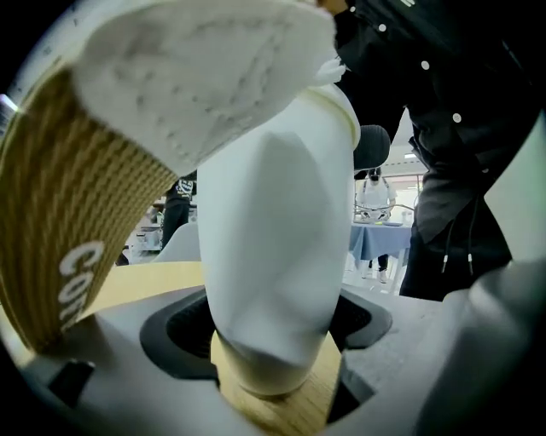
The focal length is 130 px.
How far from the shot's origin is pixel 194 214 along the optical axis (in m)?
2.244

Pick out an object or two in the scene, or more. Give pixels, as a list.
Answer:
- white bottle (273, 231)

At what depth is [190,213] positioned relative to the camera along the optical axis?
2214 mm
